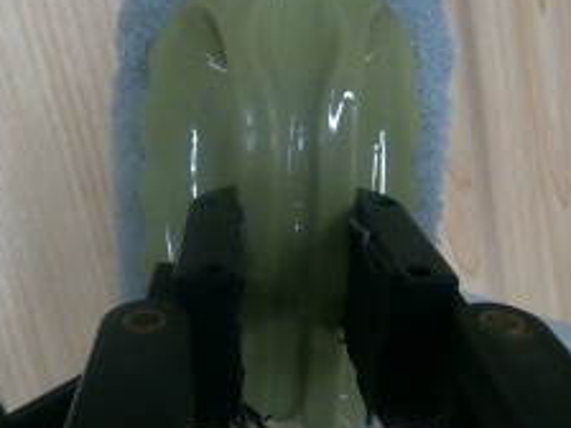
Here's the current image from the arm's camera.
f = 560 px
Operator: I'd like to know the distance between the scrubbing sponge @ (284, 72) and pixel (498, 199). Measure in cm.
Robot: Best guess: 21.4 cm.
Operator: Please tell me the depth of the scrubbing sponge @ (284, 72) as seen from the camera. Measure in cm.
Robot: About 8.9 cm from the camera.
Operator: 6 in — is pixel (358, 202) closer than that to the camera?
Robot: yes
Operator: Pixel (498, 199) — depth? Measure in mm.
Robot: 277 mm or so.
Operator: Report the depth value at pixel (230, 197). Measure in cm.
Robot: It's roughly 9.4 cm from the lens.
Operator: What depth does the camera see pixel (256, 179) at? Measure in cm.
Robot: Close to 9.1 cm.
